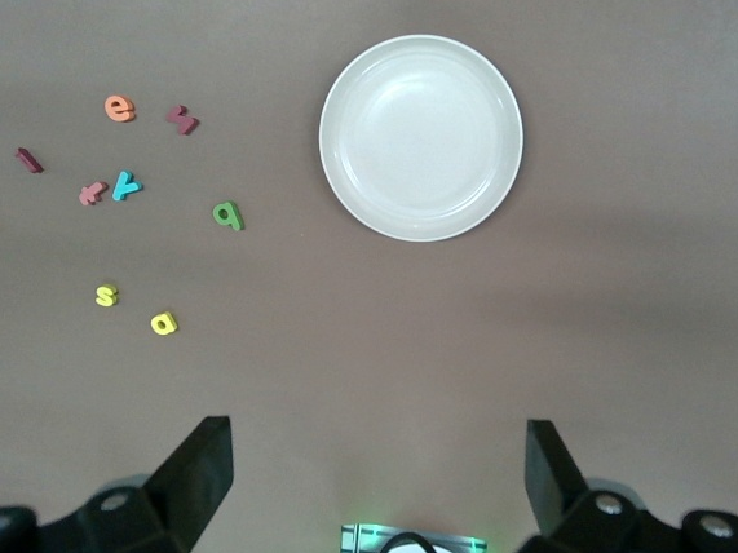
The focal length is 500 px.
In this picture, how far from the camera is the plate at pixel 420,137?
50.6cm
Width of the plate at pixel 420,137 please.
20.0cm
